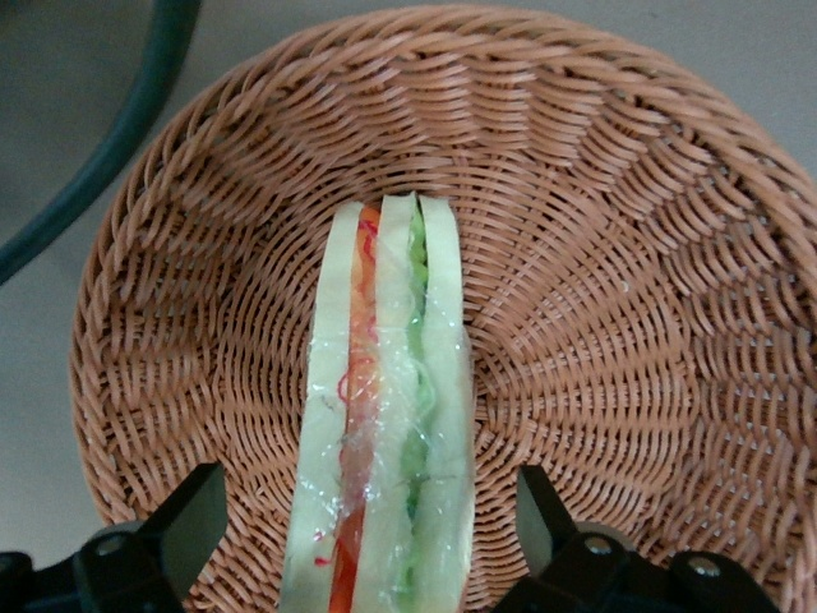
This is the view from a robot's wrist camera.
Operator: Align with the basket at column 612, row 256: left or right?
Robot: right
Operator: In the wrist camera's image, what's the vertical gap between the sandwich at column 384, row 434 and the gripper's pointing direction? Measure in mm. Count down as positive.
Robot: -22
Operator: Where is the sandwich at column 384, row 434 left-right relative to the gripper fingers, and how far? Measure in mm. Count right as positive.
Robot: +4
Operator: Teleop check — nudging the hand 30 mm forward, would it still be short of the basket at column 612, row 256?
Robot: yes
